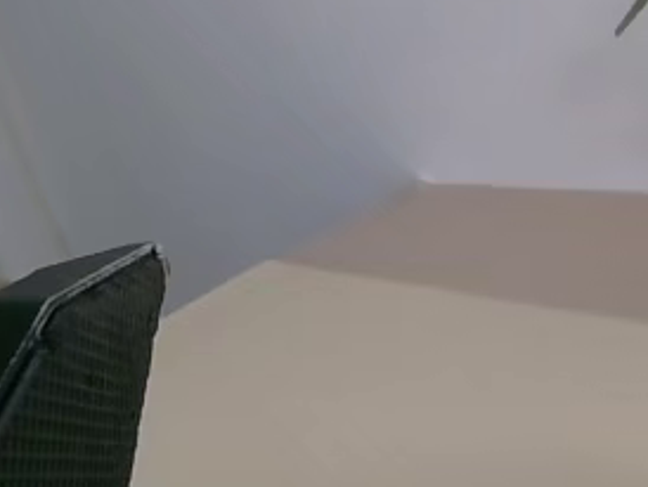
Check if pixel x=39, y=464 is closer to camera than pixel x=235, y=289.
yes
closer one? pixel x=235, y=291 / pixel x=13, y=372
pixel x=13, y=372
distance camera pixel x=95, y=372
8.3 centimeters
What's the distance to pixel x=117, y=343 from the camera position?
8.8 centimeters
